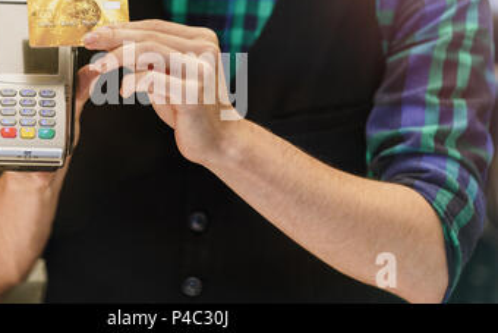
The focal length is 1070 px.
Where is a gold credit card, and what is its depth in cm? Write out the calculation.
Pixel: (72, 15)
Endpoints: (30, 24), (128, 3)
Size in the image = sqrt((128 - 30)**2 + (24 - 3)**2) = 100 px
Physical size ~ 8.5 cm
Distance = focal length * physical size / size in the image = 1070 * 8.5 / 100 = 91.0 cm
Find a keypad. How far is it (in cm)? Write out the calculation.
Pixel: (28, 113)
Endpoints: (0, 109), (54, 119)
Size in the image = sqrt((54 - 0)**2 + (119 - 109)**2) = 55 px
Physical size ~ 4.8 cm
Distance = focal length * physical size / size in the image = 1070 * 4.8 / 55 = 93.4 cm
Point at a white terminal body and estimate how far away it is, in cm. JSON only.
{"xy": [24, 88], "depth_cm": 94.3}
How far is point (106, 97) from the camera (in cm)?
104.9
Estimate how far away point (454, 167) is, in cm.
101.0
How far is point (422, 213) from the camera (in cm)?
99.7
